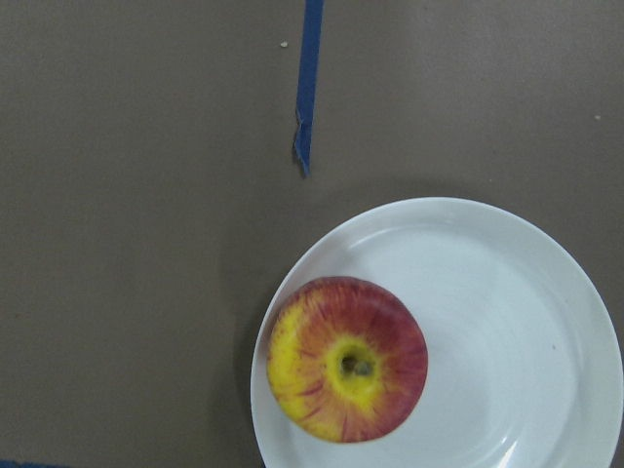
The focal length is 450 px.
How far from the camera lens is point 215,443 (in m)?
0.241

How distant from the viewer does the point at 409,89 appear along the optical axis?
249 millimetres

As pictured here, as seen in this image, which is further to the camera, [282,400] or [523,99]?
[523,99]

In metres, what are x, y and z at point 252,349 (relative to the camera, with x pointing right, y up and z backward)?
(-0.032, -0.061, -0.243)

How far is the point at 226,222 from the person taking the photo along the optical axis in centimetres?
24.5

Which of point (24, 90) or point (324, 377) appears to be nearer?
point (324, 377)

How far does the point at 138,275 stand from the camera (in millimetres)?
244

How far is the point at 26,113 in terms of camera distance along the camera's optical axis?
0.247 m

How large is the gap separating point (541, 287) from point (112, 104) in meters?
0.250

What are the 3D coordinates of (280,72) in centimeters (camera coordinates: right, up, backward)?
(-1.8, 9.0, -24.9)

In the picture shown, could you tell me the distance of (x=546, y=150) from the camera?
24.9 cm

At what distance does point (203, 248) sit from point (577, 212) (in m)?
0.205

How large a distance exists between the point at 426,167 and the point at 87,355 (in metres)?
0.209

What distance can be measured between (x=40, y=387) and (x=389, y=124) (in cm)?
23.6

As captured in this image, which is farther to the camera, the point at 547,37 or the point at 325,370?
the point at 547,37

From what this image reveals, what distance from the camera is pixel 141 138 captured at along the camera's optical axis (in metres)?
0.247

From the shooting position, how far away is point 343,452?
0.781ft

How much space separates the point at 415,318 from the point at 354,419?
0.247 ft

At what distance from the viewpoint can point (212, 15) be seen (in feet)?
0.820

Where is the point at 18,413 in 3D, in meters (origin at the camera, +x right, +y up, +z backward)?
(-0.158, -0.095, -0.241)

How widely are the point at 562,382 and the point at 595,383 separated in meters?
0.016
